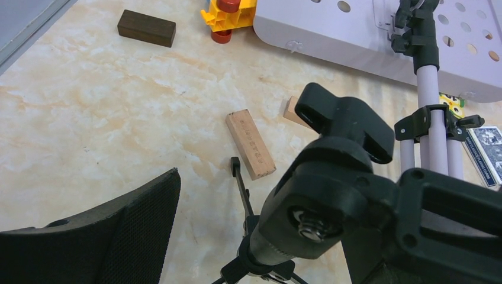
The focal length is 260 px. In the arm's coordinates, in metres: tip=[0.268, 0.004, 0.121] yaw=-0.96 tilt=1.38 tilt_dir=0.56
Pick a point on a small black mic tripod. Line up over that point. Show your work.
Small black mic tripod: at (331, 196)
Where the gripper would land: (224, 215)
Error right in the picture ~ 0.003 m
Error up in the picture ~ -0.034 m, ignoring height (the point only appears above the landing spot because of the viewpoint)
Picture right, in the arm's axes = (cos(yaw), sin(yaw)) = (cos(-0.96), sin(-0.96)) = (0.574, -0.819)
Picture up, in the arm's axes = (-sin(yaw), cos(yaw)) = (0.819, 0.574)
Move = error right * picture right + error up * picture up = 0.003 * (0.574, -0.819) + (-0.034) * (0.819, 0.574) = (-0.026, -0.022) m
Target = tip + move = (0.268, 0.004) + (-0.026, -0.022) = (0.242, -0.018) m
Length of the move = sqrt((-0.026)**2 + (-0.022)**2) = 0.034 m
Lined up to begin with (within 0.02 m)? 0.034 >= 0.02, so no
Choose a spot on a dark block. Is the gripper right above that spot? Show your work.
Dark block: at (146, 28)
Where the gripper would land: (224, 215)
Error right in the picture ~ -0.107 m
Error up in the picture ~ 0.201 m
Picture right, in the arm's axes = (cos(yaw), sin(yaw)) = (cos(-0.96), sin(-0.96)) = (0.574, -0.819)
Picture up, in the arm's axes = (-sin(yaw), cos(yaw)) = (0.819, 0.574)
Move = error right * picture right + error up * picture up = -0.107 * (0.574, -0.819) + 0.201 * (0.819, 0.574) = (0.103, 0.203) m
Target = tip + move = (0.268, 0.004) + (0.103, 0.203) = (0.371, 0.207) m
Length of the move = sqrt(0.103**2 + 0.203**2) = 0.228 m
Lined up (within 0.02 m)? 0.228 >= 0.02, so no
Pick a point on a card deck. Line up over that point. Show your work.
Card deck: at (488, 154)
Where the gripper would land: (224, 215)
Error right in the picture ~ 0.365 m
Error up in the picture ~ 0.102 m
Picture right, in the arm's axes = (cos(yaw), sin(yaw)) = (cos(-0.96), sin(-0.96)) = (0.574, -0.819)
Picture up, in the arm's axes = (-sin(yaw), cos(yaw)) = (0.819, 0.574)
Move = error right * picture right + error up * picture up = 0.365 * (0.574, -0.819) + 0.102 * (0.819, 0.574) = (0.293, -0.240) m
Target = tip + move = (0.268, 0.004) + (0.293, -0.240) = (0.561, -0.236) m
Length of the move = sqrt(0.293**2 + (-0.240)**2) = 0.379 m
Lined up to begin with (within 0.02 m)? 0.379 >= 0.02, so no
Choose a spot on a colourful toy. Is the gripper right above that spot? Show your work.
Colourful toy: at (228, 14)
Where the gripper would land: (224, 215)
Error right in the picture ~ -0.017 m
Error up in the picture ~ 0.225 m
Picture right, in the arm's axes = (cos(yaw), sin(yaw)) = (cos(-0.96), sin(-0.96)) = (0.574, -0.819)
Picture up, in the arm's axes = (-sin(yaw), cos(yaw)) = (0.819, 0.574)
Move = error right * picture right + error up * picture up = -0.017 * (0.574, -0.819) + 0.225 * (0.819, 0.574) = (0.175, 0.143) m
Target = tip + move = (0.268, 0.004) + (0.175, 0.143) = (0.443, 0.147) m
Length of the move = sqrt(0.175**2 + 0.143**2) = 0.226 m
Lined up (within 0.02 m)? 0.226 >= 0.02, so no
